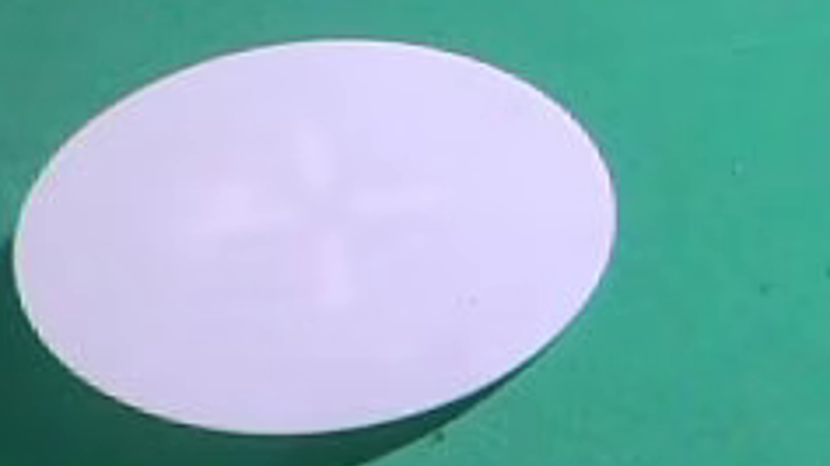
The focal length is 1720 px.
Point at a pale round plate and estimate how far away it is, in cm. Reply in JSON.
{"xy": [316, 236], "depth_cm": 35.1}
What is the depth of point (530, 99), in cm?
37.9
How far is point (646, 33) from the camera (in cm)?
40.6
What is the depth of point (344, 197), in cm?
36.0
